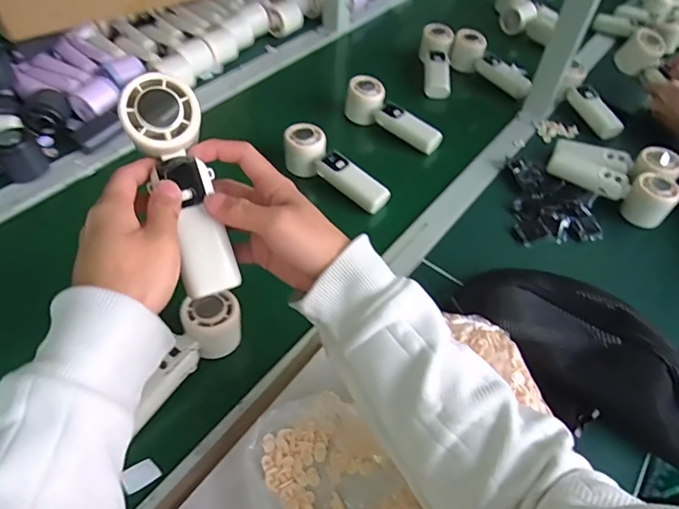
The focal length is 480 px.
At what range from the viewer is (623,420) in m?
0.461

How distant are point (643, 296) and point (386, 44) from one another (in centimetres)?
105.5

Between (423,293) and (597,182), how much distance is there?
0.447 metres

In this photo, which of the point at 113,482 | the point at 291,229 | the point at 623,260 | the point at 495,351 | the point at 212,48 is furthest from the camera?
the point at 212,48

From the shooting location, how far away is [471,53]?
872mm

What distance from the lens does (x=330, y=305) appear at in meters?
0.362

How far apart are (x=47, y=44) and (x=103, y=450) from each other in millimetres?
775

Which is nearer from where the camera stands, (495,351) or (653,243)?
(495,351)

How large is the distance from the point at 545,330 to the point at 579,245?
191 mm

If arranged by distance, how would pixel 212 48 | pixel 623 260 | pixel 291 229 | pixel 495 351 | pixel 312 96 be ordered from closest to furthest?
1. pixel 291 229
2. pixel 495 351
3. pixel 623 260
4. pixel 212 48
5. pixel 312 96

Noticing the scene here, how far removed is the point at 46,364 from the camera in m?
0.252

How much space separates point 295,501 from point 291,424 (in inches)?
2.53

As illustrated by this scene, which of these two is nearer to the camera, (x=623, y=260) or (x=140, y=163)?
(x=140, y=163)

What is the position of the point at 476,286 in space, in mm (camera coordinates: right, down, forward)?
(160, 37, 563)

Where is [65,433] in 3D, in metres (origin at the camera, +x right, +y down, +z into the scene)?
(-0.135, 0.088, 0.237)

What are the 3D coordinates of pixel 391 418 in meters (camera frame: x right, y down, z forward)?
(0.039, 0.123, 0.362)

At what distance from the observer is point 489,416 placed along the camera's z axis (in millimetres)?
343

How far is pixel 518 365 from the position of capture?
471mm

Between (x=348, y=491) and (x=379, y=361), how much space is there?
139 mm

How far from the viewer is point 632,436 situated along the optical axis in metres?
0.463

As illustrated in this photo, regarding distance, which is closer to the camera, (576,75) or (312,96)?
(576,75)

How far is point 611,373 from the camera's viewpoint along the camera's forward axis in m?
0.473

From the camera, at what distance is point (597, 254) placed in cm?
63.2
